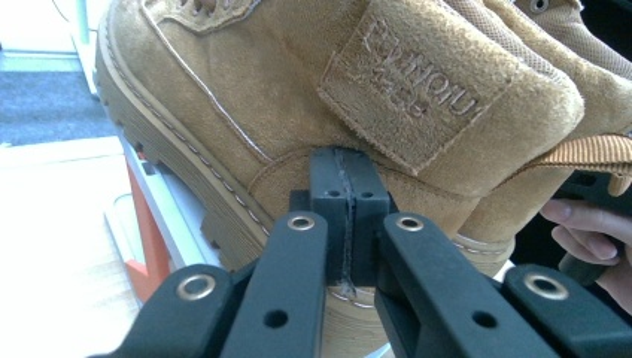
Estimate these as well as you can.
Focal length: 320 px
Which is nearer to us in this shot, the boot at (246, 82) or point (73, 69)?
the boot at (246, 82)
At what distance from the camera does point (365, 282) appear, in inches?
3.6 in
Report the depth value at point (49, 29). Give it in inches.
54.1 in
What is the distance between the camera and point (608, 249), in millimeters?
211 mm
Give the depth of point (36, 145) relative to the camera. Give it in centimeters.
101.0 cm
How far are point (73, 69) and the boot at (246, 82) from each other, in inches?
60.2 in
